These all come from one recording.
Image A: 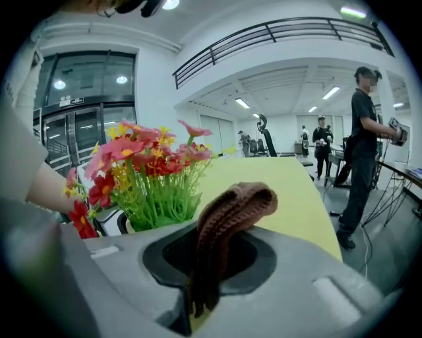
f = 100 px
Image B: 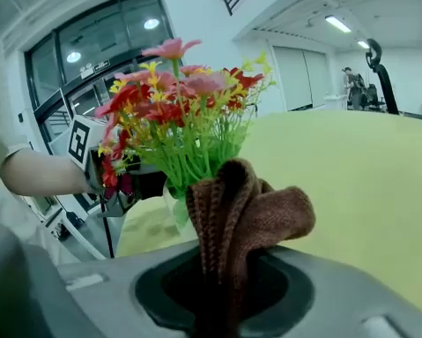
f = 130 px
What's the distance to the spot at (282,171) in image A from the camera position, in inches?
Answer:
17.4 in or so.
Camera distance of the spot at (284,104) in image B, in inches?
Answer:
The spot at (284,104) in image B sits about 128.8 in away.
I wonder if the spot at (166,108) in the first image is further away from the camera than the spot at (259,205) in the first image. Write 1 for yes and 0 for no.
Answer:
1
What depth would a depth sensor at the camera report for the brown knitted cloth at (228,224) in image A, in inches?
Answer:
The camera is 3.2 in from the brown knitted cloth at (228,224) in image A.
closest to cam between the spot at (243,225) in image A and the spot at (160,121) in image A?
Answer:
Should be the spot at (243,225) in image A.
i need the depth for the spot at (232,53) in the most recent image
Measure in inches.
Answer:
97.9 in.
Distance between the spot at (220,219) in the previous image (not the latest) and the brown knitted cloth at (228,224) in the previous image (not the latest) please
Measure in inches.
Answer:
Somewhere around 0.4 in.
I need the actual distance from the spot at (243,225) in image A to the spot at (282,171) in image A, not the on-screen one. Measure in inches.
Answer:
About 19.1 in, straight-line.
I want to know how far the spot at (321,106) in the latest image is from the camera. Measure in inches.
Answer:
Its depth is about 155.2 in.
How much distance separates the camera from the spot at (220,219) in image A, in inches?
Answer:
Somewhere near 3.3 in.
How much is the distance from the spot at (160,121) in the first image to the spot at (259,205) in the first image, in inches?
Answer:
Around 133.0 in.
